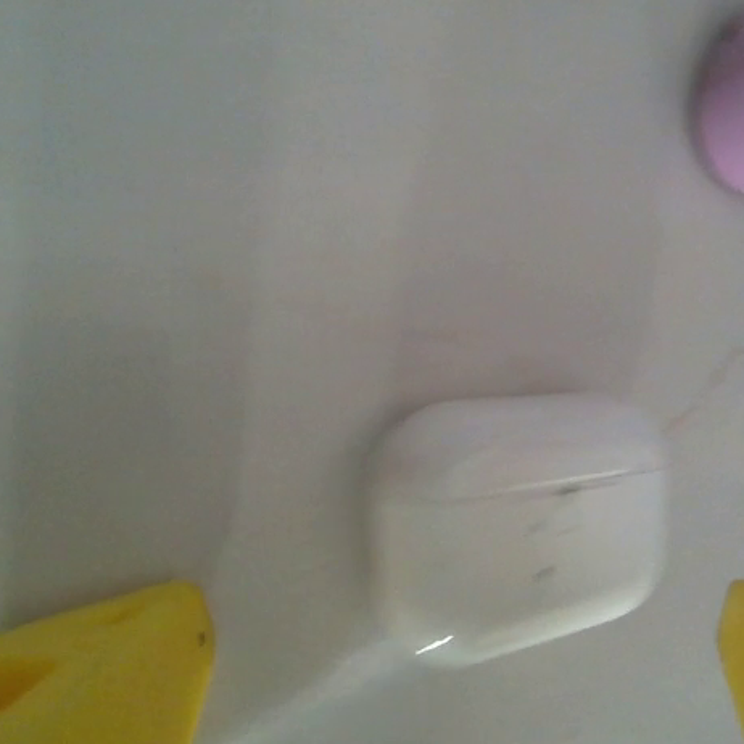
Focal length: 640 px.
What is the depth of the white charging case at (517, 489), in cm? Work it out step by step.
Physical size ≈ 4.6 cm
Opposite edges: (511, 399), (528, 646)
Apparent size = √((528 − 511)² + (646 − 399)²) = 248 px
Depth = focal length × physical size ÷ apparent size = 640 × 4.6 ÷ 248 = 11.9 cm
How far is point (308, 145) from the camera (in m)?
0.107
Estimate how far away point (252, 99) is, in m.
0.102
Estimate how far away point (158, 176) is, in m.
0.095
